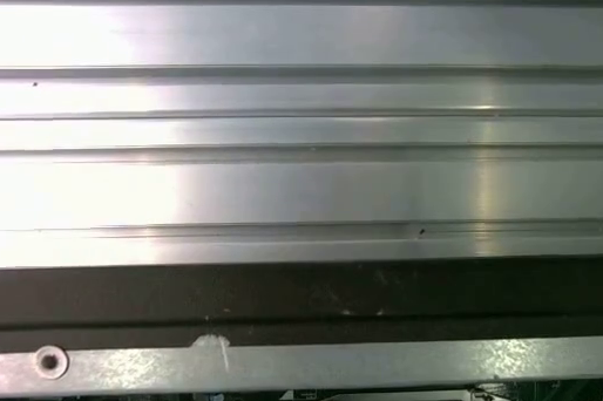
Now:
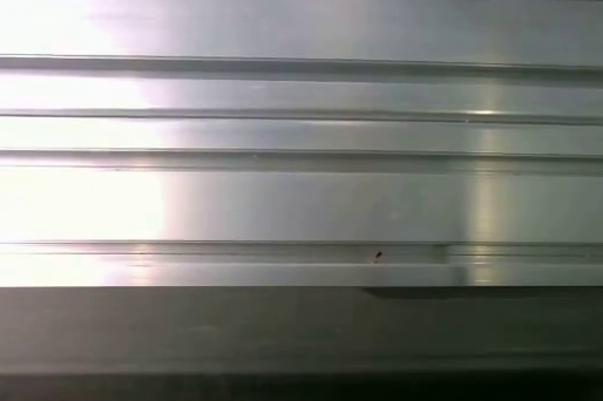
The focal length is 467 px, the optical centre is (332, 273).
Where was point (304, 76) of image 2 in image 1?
[327, 80]
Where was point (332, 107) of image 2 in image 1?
[351, 105]
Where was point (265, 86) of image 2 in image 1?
[293, 89]
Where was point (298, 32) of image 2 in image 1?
[321, 42]
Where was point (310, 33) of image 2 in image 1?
[331, 42]
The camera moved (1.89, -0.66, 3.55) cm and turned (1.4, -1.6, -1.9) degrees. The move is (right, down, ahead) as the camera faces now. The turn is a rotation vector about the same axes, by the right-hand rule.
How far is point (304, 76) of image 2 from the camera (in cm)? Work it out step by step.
Same point in image 1: (327, 80)
Lens distortion: small
With the camera's turn undone = (327, 80) rotated by (-1.4, 1.6, 1.9) degrees = (346, 93)
Disparity in x = 346 - 304 = 42 px
Pixels from centre = 346 - 332 = 14 px
Depth = (focal length * move right - pixels from centre * move ahead) / disparity = (467 * 1.89 - 14 * 3.55) / 42 = (882.63 - 49.7) / 42 = 832.93 / 42 = 19.8 cm
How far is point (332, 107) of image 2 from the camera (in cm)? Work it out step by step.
Same point in image 1: (351, 105)
Lens distortion: small
With the camera's turn undone = (351, 105) rotated by (-1.4, 1.6, 1.9) degrees = (369, 118)
Disparity in x = 369 - 332 = 37 px
Pixels from centre = 369 - 332 = 37 px
Depth = (focal length * move right - pixels from centre * move ahead) / disparity = (467 * 1.89 - 37 * 3.55) / 37 = (882.63 - 131.35) / 37 = 751.28 / 37 = 20.3 cm
